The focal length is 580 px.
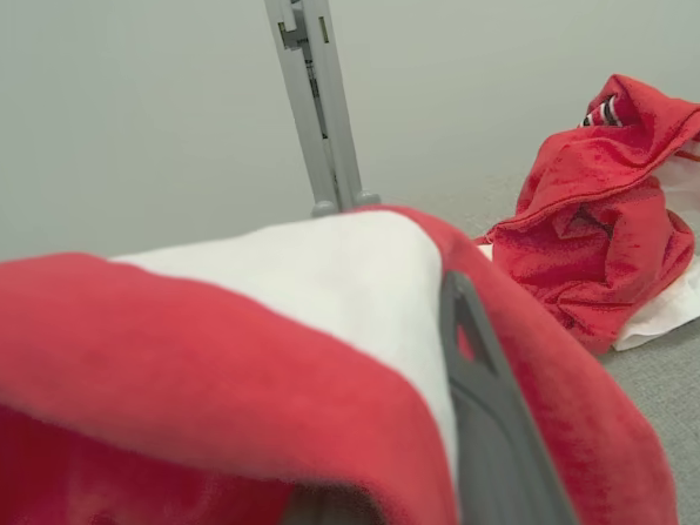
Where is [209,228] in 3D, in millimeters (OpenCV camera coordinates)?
(-205, -51, 874)

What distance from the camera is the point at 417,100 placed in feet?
2.804

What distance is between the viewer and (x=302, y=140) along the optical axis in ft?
2.799

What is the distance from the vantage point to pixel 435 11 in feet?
2.627

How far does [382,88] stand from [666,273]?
600 mm

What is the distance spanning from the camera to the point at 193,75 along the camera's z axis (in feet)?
2.571

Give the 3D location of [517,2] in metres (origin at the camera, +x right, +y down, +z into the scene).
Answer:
(0.247, -0.384, 0.815)

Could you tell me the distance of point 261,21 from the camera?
0.770 m

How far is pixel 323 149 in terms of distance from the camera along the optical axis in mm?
866

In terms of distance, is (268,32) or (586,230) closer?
(586,230)

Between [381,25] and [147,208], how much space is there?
1.387 feet

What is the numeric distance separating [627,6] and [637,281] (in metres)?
0.737

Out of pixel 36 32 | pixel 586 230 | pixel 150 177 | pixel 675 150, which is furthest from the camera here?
pixel 150 177

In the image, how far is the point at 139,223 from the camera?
856mm

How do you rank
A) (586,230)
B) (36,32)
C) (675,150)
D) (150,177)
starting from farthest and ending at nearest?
(150,177) → (36,32) → (586,230) → (675,150)

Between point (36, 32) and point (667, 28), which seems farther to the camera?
point (667, 28)

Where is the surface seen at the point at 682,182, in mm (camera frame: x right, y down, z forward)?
(196, -47, 320)

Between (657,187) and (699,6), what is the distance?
78.3 centimetres

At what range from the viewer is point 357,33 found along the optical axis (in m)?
0.796

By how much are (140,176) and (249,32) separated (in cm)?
25.1

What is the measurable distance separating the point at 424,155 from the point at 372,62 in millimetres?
166

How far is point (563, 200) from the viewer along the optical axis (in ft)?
1.027
